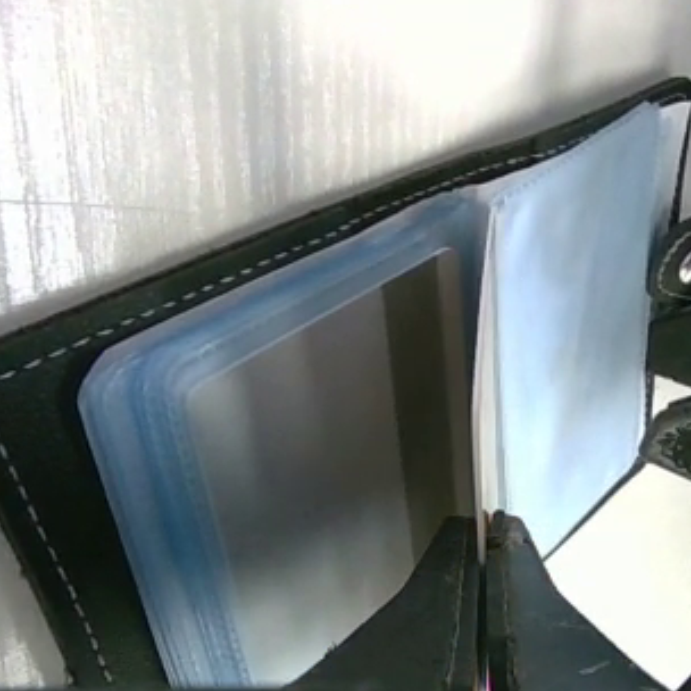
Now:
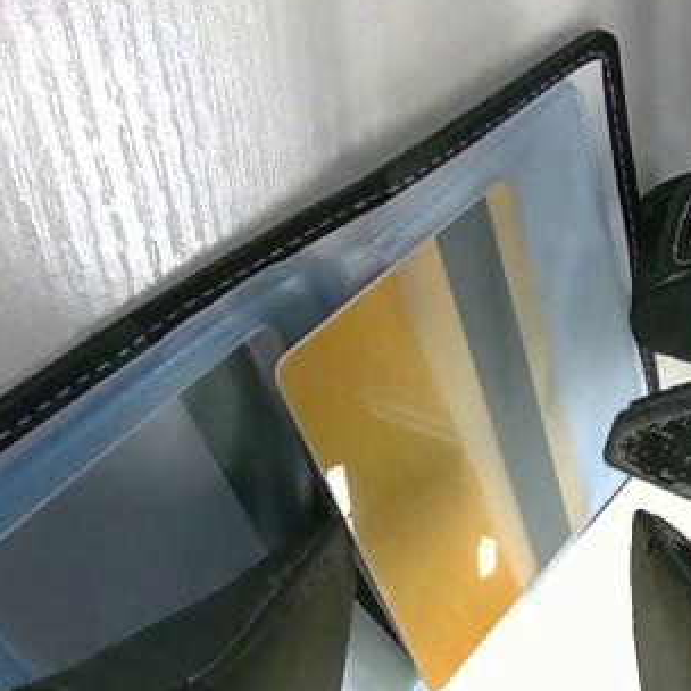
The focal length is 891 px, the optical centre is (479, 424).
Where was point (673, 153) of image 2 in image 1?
[689, 186]
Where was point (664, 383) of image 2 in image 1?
[659, 393]
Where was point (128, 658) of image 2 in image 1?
on the gripper
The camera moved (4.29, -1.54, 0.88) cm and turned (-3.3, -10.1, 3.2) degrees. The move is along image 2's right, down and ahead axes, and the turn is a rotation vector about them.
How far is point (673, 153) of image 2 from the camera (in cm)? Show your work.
Same point in image 1: (689, 186)
Lens distortion: small
Corrected for the turn = (689, 186) rotated by (3.3, 10.1, -3.2) degrees = (853, 97)
Shift in x = 853 - 673 = 180 px
Pixels from centre = 853 - 479 = 374 px
Depth = (focal length * move right - pixels from centre * move ahead) / shift = (891 * 4.29 - 374 * 0.88) / 180 = (3822.39 - 329.12) / 180 = 3493.27 / 180 = 19.4 cm
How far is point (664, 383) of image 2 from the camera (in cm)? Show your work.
Same point in image 1: (659, 393)
Lens distortion: small
Corrected for the turn = (659, 393) rotated by (3.3, 10.1, -3.2) degrees = (828, 323)
Shift in x = 828 - 664 = 164 px
Pixels from centre = 828 - 479 = 349 px
Depth = (focal length * move right - pixels from centre * move ahead) / shift = (891 * 4.29 - 349 * 0.88) / 164 = (3822.39 - 307.12) / 164 = 3515.27 / 164 = 21.4 cm
